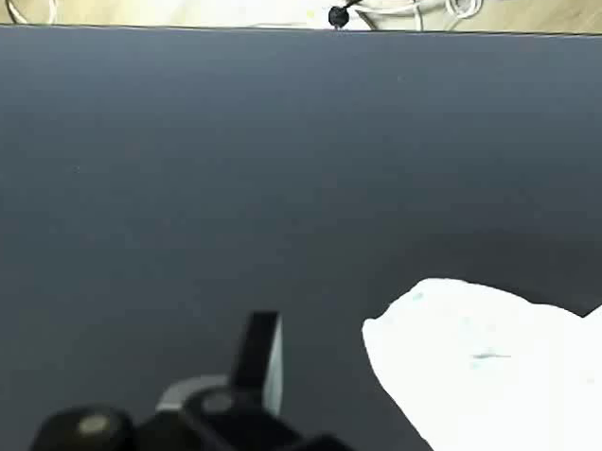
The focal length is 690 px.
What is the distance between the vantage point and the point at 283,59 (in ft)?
1.664

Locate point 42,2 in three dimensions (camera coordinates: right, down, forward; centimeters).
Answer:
(-59.0, -51.0, 165.7)

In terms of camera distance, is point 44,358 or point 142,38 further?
point 44,358

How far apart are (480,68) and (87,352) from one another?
1.397 ft

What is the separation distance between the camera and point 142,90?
55.2 centimetres

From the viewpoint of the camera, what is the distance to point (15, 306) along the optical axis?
65.7cm

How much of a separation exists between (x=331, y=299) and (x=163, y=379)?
185 millimetres

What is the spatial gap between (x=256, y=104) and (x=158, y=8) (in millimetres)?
1136

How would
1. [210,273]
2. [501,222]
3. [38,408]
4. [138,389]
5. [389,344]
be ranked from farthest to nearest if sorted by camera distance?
[38,408] > [138,389] > [210,273] > [389,344] > [501,222]

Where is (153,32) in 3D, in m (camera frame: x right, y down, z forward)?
(-0.109, -0.144, 0.535)

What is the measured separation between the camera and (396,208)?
0.509m

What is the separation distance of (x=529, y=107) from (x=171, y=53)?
0.265m

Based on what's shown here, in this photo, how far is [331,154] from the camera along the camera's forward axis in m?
0.514

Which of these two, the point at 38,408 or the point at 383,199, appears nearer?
the point at 383,199

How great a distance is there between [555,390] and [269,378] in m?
0.426

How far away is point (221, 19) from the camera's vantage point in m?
1.509

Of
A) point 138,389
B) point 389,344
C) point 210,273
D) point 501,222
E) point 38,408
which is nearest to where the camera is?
point 501,222

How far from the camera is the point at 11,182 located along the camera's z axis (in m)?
0.618

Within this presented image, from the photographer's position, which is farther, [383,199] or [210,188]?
[210,188]

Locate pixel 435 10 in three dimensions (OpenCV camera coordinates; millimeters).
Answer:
(249, -394, 1285)

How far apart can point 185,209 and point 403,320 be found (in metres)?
0.197

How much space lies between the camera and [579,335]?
0.477m

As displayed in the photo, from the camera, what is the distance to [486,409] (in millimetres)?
524
